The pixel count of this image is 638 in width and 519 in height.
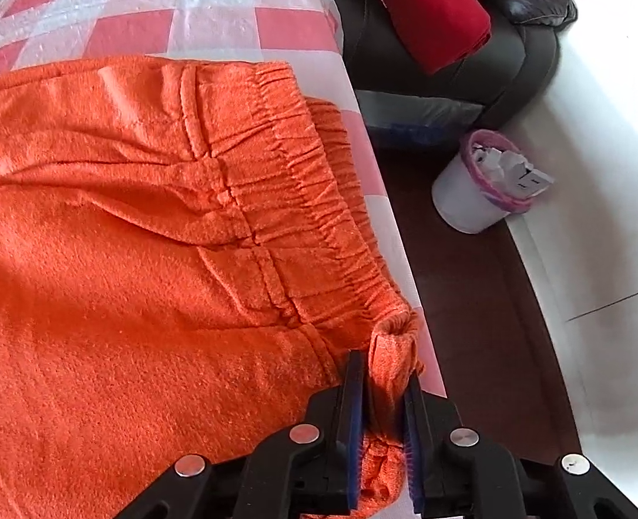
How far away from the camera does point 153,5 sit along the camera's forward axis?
19.0 cm

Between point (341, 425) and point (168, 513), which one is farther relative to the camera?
point (341, 425)

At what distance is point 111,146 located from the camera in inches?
4.32

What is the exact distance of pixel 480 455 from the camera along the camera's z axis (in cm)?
6.3

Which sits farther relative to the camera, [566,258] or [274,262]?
[566,258]

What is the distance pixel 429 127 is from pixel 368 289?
83.9cm

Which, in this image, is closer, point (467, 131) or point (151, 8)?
point (151, 8)

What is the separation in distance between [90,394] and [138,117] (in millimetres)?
91

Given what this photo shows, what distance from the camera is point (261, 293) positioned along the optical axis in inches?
4.42

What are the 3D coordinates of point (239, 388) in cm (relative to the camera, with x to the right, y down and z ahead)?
(-2.4, 3.7, 10.0)

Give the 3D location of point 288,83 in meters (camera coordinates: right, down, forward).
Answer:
(-0.013, -0.062, 0.119)

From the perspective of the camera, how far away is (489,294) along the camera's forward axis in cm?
91.9

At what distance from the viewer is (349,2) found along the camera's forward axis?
19.85 inches

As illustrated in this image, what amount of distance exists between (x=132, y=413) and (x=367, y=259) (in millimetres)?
94

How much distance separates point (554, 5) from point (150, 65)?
92.5cm

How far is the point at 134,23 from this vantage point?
7.01 inches

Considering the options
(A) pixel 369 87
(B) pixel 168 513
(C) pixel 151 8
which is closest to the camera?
(B) pixel 168 513

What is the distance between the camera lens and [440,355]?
81.0 centimetres

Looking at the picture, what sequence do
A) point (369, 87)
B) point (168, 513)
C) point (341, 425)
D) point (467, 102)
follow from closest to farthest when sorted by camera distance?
point (168, 513) → point (341, 425) → point (369, 87) → point (467, 102)

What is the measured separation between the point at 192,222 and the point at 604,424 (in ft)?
3.71

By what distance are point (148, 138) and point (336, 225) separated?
0.07 meters

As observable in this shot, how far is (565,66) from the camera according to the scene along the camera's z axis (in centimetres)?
68.6

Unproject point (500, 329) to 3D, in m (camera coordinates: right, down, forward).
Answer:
(0.489, 0.188, 0.886)
